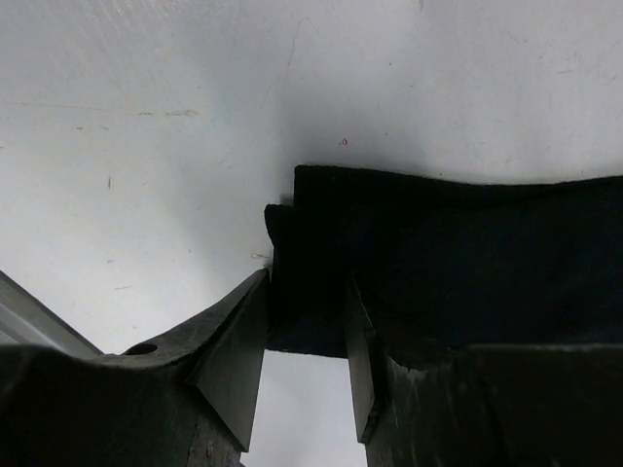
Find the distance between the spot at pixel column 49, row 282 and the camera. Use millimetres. About 165 mm.
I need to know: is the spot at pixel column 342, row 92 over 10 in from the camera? No.
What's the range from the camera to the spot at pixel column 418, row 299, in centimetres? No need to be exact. About 15 cm.
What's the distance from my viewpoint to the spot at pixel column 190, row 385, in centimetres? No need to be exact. About 6 cm.
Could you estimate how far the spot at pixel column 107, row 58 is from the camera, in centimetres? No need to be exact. About 11 cm.
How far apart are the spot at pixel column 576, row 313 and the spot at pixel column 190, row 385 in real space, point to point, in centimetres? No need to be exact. About 14 cm.
